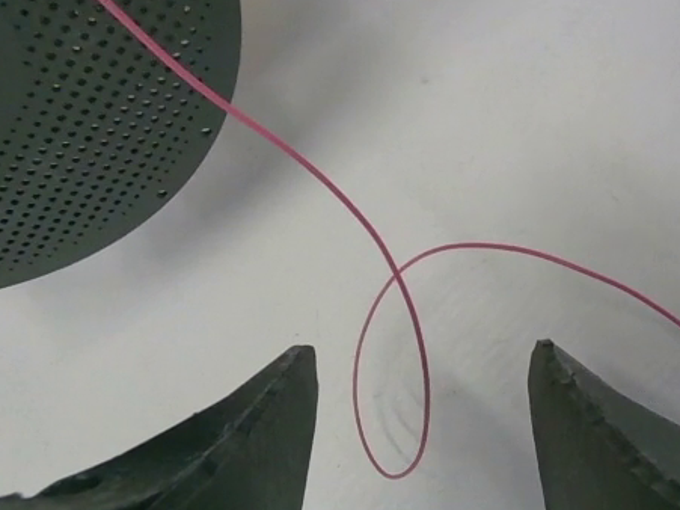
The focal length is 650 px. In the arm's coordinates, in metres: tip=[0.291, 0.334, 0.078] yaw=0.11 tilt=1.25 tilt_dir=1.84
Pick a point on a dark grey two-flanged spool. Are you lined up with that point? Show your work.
Dark grey two-flanged spool: pixel (44, 136)
Going straight down, the gripper lands at: (513, 396)
Error right in the picture ≈ -0.100 m
Error up in the picture ≈ 0.063 m
Picture right, in the arm's axes = (cos(yaw), sin(yaw)) = (cos(0.11), sin(0.11)) = (0.994, 0.110)
Picture up, in the arm's axes = (-sin(yaw), cos(yaw)) = (-0.110, 0.994)
Move = error right · picture right + error up · picture up = -0.100 · (0.994, 0.110) + 0.063 · (-0.110, 0.994) = (-0.106, 0.052) m
Goal = tip + move = (0.291, 0.334) + (-0.106, 0.052) = (0.185, 0.386) m
Length of the move = √((-0.106)² + 0.052²) = 0.118 m
Lined up (within 0.02 m)? 0.118 ≥ 0.02, so no
